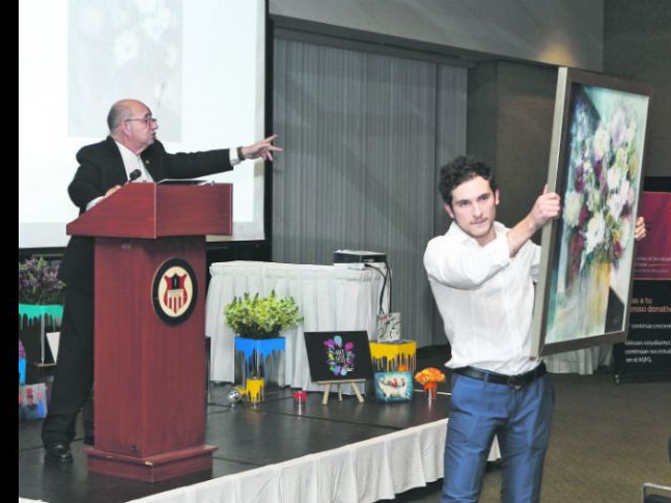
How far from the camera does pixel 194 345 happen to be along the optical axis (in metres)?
4.05

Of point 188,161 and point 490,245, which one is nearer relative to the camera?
point 490,245

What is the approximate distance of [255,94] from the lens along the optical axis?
685 cm

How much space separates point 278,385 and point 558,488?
6.38 feet

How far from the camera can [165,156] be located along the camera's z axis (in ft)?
16.2

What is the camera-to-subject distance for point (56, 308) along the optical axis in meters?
5.82

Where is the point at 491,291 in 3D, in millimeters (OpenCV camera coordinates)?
(411, 107, 2761)

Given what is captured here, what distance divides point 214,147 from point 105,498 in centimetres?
319

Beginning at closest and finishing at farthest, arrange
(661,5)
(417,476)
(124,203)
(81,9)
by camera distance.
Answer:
(124,203) → (417,476) → (81,9) → (661,5)

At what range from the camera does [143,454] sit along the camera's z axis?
12.7 feet

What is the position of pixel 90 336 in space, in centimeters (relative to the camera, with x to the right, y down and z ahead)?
(-101, 35, 433)

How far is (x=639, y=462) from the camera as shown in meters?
5.61

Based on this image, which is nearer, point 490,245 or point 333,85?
point 490,245

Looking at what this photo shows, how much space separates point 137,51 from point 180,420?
9.30 ft

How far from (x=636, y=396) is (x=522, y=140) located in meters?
3.36

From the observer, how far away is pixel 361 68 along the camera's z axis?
363 inches

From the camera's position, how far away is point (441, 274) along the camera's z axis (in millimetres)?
2681

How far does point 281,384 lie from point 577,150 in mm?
4110

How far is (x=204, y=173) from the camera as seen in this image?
5031 millimetres

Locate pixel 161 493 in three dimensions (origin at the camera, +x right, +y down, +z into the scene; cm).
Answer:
(-61, 84, 367)

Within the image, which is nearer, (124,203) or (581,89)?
(581,89)

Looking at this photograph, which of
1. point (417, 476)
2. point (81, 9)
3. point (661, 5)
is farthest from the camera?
point (661, 5)

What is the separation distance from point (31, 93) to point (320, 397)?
2.28 meters
